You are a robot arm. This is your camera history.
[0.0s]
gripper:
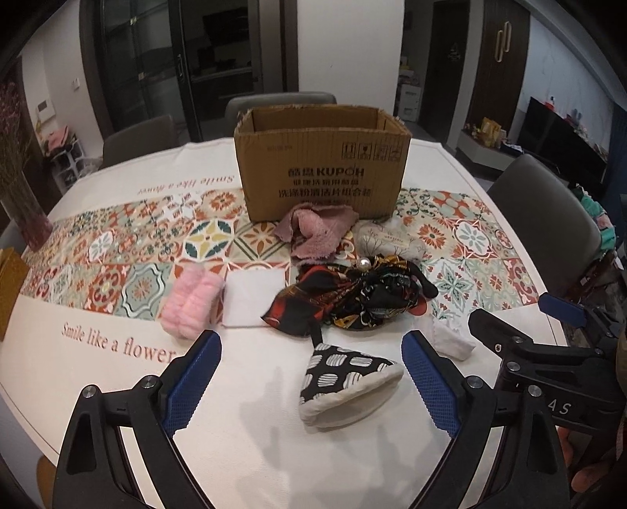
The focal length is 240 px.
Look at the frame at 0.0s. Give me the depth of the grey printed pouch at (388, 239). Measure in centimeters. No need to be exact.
I'd estimate 34 centimeters.
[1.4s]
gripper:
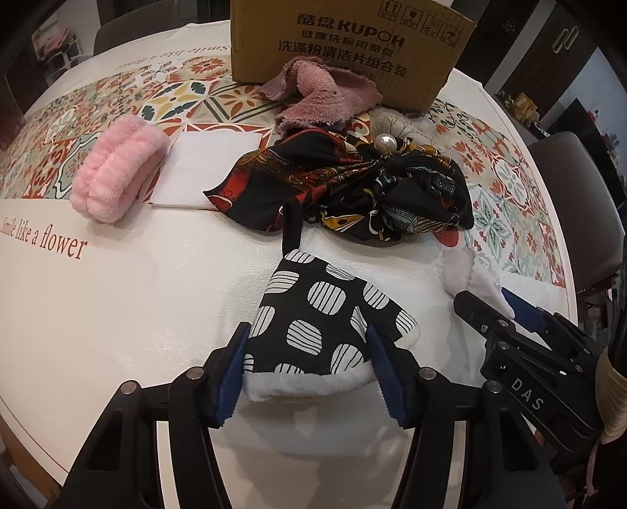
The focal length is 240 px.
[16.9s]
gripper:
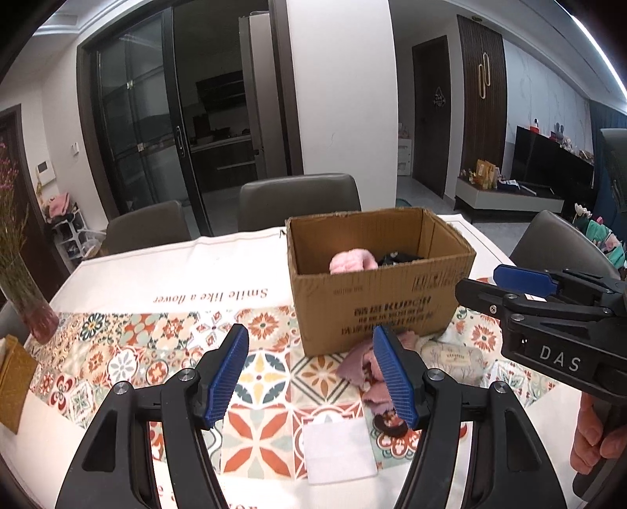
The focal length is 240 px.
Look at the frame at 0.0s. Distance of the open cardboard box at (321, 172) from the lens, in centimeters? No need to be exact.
It's roughly 31 centimeters from the lens.
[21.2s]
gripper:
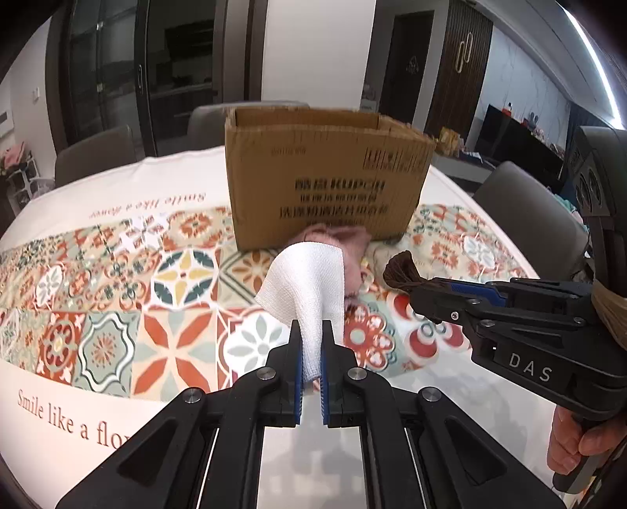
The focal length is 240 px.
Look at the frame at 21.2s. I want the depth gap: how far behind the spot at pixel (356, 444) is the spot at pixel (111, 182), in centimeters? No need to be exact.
The spot at pixel (111, 182) is 27 centimeters farther back.
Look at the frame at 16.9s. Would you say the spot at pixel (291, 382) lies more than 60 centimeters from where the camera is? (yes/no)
no
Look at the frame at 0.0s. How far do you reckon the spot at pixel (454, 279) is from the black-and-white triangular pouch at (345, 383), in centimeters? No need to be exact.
About 24 centimeters.
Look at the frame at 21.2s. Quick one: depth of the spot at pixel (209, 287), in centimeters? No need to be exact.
25 centimeters from the camera.
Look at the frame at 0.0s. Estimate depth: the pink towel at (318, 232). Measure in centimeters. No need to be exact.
About 29 centimeters.
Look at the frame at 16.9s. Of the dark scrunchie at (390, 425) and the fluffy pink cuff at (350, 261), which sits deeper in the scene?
The more distant is the fluffy pink cuff.
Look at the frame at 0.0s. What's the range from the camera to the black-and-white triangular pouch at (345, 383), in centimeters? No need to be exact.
18 centimeters, roughly.
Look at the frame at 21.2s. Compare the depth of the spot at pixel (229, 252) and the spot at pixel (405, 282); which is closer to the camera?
The nearer one is the spot at pixel (405, 282).
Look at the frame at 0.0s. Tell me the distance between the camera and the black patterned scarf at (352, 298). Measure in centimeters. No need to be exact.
It's 27 centimeters away.
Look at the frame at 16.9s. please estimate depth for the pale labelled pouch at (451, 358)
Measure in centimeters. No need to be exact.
29 centimeters.
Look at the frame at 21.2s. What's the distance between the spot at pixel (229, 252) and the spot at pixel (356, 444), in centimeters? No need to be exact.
Close to 26 centimeters.
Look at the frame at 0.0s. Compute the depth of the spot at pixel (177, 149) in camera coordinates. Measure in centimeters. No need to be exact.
Its depth is about 63 centimeters.
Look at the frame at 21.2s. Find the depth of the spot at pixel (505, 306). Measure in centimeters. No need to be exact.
About 11 centimeters from the camera.
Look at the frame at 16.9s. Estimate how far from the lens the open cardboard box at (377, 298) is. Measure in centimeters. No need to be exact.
It's roughly 27 centimeters from the lens.
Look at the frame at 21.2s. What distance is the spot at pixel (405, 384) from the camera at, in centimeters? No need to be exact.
Maybe 20 centimeters.
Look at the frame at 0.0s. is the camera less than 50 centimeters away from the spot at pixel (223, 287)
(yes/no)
yes
